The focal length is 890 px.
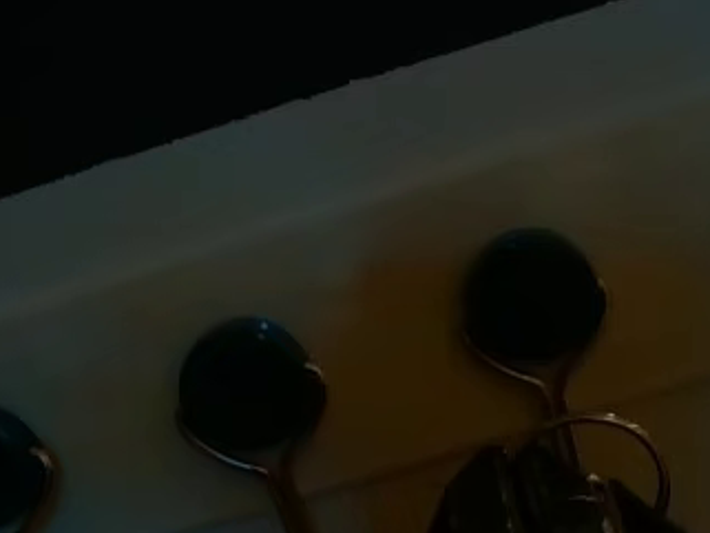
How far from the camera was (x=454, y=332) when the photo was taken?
11.5cm

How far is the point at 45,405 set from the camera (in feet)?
0.40

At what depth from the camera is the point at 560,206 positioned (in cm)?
11.2

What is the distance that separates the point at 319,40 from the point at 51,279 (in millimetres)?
48

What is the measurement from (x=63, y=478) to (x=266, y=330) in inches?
1.38

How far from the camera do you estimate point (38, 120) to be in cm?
13.1

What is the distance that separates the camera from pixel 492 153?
114 mm

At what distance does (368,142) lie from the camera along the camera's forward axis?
0.396ft

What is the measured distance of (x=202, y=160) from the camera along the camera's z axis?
0.13m

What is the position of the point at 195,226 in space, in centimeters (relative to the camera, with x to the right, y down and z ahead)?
(-2.0, -0.5, 12.0)

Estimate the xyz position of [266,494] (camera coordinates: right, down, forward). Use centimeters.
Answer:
(-1.2, 3.1, 11.9)

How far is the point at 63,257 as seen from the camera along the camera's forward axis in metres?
0.12

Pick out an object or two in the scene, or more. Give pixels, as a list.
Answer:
- key ring [604,443]

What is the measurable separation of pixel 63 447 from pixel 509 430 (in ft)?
0.20

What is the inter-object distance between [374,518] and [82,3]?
0.268 ft
